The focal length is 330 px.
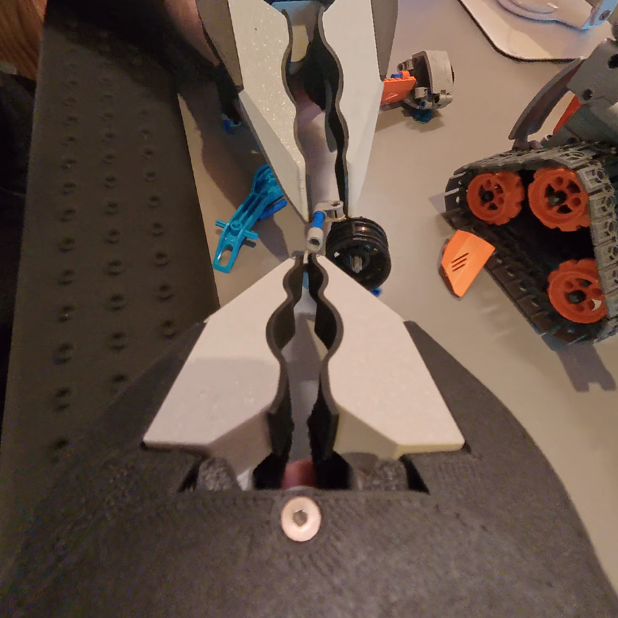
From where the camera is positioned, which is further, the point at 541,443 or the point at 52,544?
the point at 541,443

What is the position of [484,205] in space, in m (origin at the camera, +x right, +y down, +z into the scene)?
(0.118, -0.071, 0.223)

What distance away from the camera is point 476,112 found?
0.29m

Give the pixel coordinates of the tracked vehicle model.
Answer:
(579,235)

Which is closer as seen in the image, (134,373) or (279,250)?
(134,373)

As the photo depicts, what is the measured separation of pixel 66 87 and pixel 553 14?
0.52 m

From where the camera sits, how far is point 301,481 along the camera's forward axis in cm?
16.1

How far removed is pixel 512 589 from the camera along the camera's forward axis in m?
0.05

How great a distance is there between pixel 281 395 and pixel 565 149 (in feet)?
0.66

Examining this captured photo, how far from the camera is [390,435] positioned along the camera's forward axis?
6.7cm

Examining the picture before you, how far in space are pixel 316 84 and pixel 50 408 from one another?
8.22 inches

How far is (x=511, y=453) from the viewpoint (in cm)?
6.5

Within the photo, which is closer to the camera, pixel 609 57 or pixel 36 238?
pixel 609 57

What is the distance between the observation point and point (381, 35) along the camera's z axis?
0.15m

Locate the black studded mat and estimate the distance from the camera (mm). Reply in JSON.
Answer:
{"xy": [101, 235], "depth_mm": 186}

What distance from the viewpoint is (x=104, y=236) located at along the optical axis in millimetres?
186

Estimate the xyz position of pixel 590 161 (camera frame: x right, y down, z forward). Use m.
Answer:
(0.134, -0.071, 0.157)

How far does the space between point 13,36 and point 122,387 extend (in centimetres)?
75.2

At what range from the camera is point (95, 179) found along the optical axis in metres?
0.20
